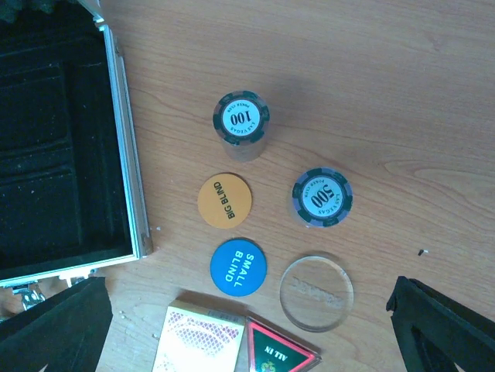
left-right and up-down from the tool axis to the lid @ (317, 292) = 5.7 centimeters to the right / 12.4 centimeters down
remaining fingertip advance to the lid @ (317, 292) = 12.4 centimeters
